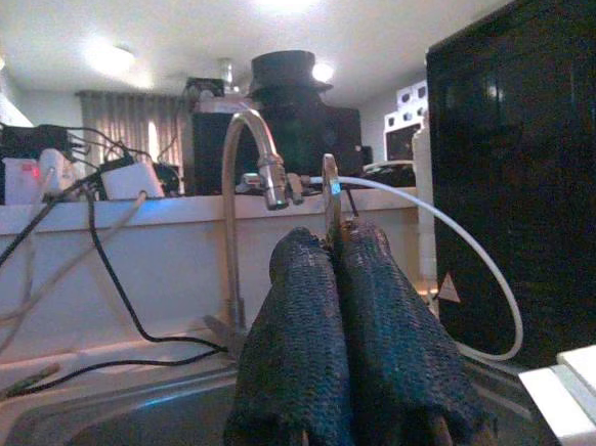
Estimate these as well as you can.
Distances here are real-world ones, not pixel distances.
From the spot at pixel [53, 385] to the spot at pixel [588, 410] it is 23 inches.
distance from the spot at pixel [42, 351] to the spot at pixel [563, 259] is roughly 25 inches
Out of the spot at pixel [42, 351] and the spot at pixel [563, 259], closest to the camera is the spot at pixel [563, 259].
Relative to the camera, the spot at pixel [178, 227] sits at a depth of 23 inches.
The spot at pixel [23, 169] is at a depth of 21 inches.
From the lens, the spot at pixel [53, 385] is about 20 inches away.
